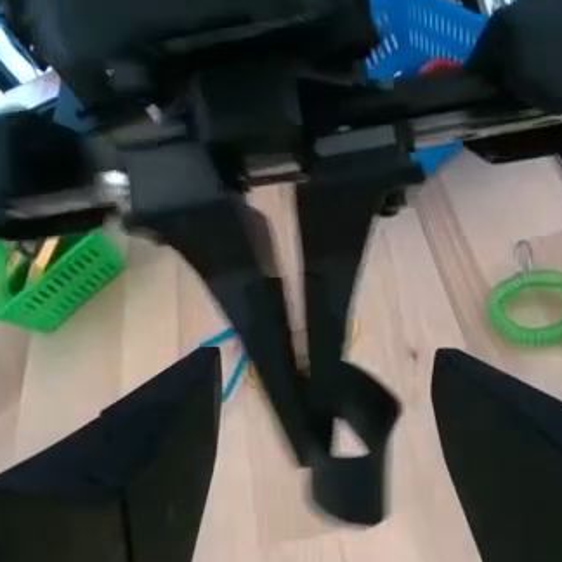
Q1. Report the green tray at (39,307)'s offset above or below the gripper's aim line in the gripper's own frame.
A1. You'd move 11.8 cm down.

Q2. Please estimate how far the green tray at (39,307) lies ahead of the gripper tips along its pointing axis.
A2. Looks like 30.7 cm.

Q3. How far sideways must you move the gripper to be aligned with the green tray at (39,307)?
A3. I'd say 19.5 cm to the left.

